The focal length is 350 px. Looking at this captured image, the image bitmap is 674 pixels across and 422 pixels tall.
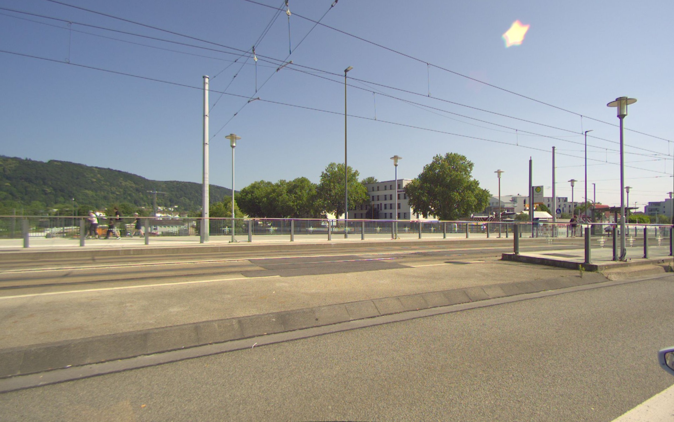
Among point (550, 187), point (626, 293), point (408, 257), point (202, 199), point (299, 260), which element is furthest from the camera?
point (550, 187)

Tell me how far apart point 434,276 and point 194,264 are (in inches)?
222

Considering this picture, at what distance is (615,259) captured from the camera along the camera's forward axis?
952cm

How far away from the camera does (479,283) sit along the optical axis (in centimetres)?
655

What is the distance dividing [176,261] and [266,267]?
2.44 meters

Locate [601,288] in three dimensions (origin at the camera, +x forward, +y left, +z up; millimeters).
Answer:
(7298, -5526, -1513)

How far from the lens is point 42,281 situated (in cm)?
610

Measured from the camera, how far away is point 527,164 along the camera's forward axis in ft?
167

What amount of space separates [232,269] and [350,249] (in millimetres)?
5793

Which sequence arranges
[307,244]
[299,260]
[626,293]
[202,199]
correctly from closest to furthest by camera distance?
[626,293]
[299,260]
[307,244]
[202,199]

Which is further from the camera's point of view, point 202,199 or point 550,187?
point 550,187

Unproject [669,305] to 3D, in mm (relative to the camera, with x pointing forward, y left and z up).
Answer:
(5954, -5692, -1513)

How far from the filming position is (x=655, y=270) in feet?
31.6

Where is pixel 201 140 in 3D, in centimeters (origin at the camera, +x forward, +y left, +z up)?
(2096, 836, 426)

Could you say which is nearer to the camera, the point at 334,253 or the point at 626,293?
the point at 626,293

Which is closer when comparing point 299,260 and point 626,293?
point 626,293

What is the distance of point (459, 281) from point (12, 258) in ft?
36.9

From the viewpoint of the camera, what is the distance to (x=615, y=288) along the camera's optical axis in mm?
7289

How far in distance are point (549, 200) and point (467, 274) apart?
38.1 metres

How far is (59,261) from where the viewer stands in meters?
8.74

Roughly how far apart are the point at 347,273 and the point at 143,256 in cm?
639

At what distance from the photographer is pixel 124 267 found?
7.75 meters

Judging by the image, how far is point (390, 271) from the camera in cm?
778
